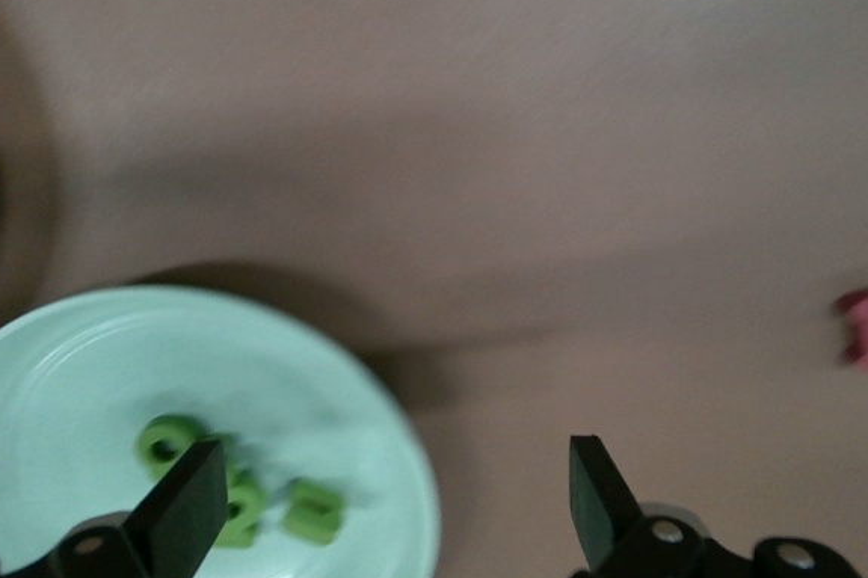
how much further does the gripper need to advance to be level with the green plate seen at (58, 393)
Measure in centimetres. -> 6.3cm
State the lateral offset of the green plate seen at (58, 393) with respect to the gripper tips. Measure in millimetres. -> 137mm to the left
